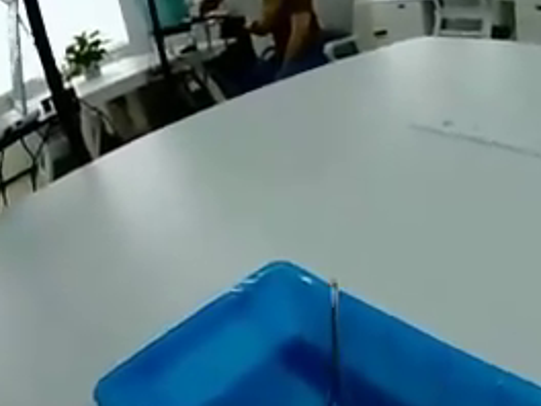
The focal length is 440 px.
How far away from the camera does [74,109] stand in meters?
0.856

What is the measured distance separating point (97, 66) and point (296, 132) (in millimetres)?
2749

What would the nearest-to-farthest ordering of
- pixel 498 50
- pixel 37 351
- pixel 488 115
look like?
pixel 37 351
pixel 488 115
pixel 498 50

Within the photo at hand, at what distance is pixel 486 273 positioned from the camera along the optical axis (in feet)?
0.821

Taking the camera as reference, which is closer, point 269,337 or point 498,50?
point 269,337

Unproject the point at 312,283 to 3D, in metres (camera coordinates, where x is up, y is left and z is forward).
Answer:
(-0.039, -0.020, 0.207)

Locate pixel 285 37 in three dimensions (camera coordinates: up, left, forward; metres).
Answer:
(0.843, -0.060, 2.101)

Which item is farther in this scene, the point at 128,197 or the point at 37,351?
the point at 128,197

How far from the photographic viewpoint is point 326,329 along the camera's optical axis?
20.9 centimetres

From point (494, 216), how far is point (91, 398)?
0.318 metres

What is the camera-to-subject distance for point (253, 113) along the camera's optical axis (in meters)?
0.713

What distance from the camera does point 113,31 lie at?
3.973 metres

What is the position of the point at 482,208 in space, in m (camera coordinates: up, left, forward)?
(-0.004, -0.168, 0.315)

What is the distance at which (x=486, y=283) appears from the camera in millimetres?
242

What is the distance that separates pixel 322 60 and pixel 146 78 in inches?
33.91

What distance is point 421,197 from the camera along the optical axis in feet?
1.152

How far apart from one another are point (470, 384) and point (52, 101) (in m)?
0.945

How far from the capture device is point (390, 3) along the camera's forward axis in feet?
9.627

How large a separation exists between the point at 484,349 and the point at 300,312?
10.2 cm

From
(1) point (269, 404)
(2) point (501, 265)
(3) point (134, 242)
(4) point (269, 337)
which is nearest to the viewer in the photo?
(1) point (269, 404)

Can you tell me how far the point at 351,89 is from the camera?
27.88 inches

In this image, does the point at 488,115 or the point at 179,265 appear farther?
the point at 488,115

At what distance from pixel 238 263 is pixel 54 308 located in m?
0.175
